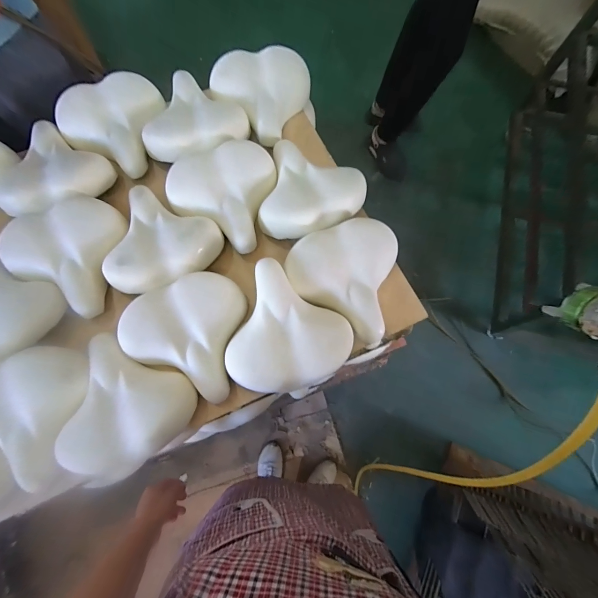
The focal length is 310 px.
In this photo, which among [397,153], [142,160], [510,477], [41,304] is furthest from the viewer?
[397,153]

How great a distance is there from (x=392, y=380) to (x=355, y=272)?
796 mm

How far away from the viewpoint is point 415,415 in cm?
121.2

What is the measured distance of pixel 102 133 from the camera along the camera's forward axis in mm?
735

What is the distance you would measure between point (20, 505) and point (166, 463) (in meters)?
0.654

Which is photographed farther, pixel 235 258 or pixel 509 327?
pixel 509 327

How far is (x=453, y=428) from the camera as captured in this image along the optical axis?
113.0 cm

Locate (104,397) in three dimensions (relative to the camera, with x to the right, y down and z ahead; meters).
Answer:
(-0.352, 0.179, 0.541)

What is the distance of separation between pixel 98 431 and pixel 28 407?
0.143 metres

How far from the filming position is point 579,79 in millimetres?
1184

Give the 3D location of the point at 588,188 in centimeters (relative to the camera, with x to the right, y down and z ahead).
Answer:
(87.8, -33.1, 99.8)

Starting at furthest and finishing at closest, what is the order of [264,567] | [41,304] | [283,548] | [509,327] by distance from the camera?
1. [509,327]
2. [41,304]
3. [283,548]
4. [264,567]

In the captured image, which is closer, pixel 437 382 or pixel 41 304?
pixel 41 304

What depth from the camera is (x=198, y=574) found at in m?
0.221

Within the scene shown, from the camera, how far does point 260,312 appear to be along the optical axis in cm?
58.6

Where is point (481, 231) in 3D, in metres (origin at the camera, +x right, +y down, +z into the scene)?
(0.833, -0.304, 1.475)

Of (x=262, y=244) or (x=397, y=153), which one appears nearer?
(x=262, y=244)

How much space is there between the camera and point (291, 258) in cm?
63.8

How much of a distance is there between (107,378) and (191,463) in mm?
764

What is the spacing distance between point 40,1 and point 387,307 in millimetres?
1788

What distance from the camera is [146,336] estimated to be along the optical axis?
55.4 cm

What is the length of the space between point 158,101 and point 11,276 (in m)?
0.516

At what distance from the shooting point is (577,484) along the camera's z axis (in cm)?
127.8
